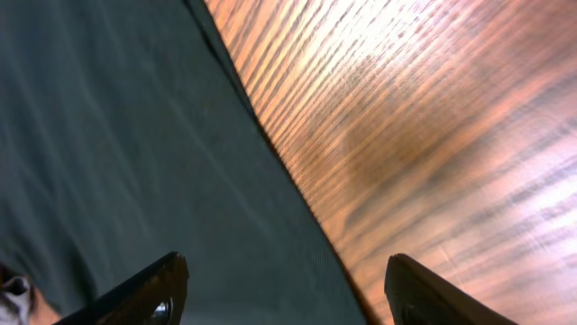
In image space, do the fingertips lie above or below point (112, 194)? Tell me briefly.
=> In the photo, the fingertips are below point (112, 194).
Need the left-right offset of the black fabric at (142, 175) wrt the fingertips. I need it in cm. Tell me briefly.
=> About 10 cm left, I think.
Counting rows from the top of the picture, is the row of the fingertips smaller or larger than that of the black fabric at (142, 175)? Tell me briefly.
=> The row number is larger for the fingertips.
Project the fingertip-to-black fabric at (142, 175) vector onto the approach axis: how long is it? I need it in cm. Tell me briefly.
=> Estimated 11 cm.
